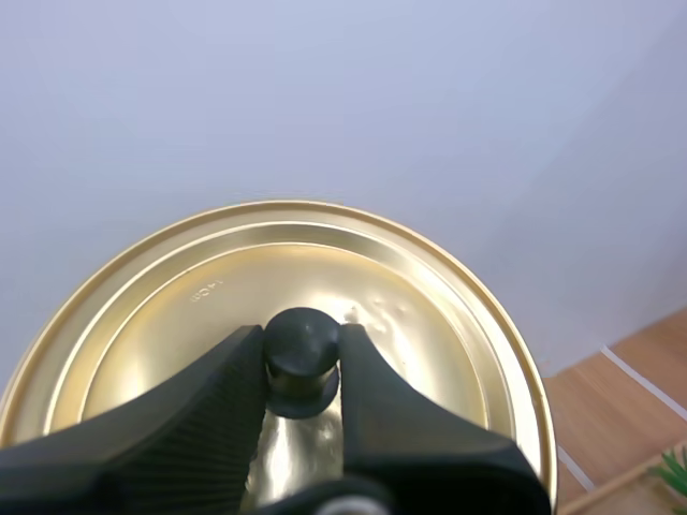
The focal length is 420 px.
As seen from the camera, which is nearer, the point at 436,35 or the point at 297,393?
the point at 297,393

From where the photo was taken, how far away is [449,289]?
0.617 ft

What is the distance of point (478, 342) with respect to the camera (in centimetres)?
17.8

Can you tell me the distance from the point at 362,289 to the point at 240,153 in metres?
0.145

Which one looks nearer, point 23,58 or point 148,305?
point 148,305

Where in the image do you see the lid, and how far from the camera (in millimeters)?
(215, 311), 180 millimeters

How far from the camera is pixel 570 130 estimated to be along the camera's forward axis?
37.6 centimetres

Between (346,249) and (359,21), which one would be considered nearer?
(346,249)

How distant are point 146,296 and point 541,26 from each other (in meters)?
0.330

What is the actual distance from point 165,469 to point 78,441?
0.013 metres

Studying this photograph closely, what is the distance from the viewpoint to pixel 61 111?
0.760ft

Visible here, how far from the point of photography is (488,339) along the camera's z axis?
17.6 centimetres

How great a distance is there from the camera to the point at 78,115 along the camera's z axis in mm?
236

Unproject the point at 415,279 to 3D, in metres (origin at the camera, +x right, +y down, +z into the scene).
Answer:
(0.030, 0.011, 0.193)

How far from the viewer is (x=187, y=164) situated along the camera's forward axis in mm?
271

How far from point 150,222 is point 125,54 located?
0.342 ft

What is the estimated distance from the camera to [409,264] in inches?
7.61

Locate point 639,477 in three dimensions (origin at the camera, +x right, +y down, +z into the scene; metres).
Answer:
(0.332, 0.257, 0.478)
